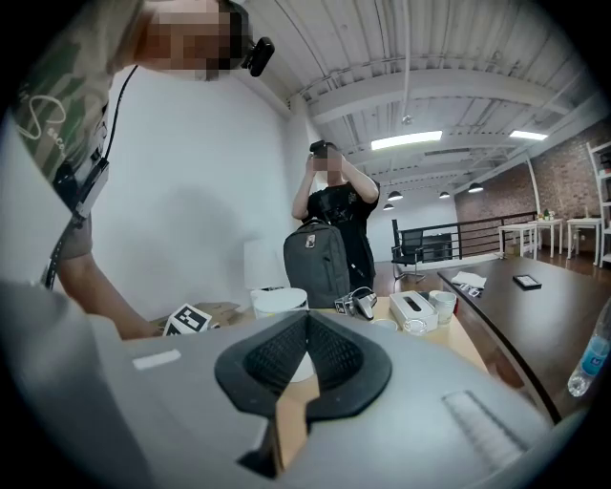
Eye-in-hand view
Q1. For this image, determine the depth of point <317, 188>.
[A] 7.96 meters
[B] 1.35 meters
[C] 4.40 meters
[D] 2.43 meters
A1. [B]

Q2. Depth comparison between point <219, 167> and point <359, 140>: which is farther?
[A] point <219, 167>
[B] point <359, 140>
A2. [B]

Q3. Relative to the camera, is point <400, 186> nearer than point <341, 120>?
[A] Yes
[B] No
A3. [B]

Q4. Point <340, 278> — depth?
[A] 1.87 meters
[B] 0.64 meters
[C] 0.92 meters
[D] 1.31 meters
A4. [B]

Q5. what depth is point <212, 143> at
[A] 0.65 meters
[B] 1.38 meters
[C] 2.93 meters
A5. [A]

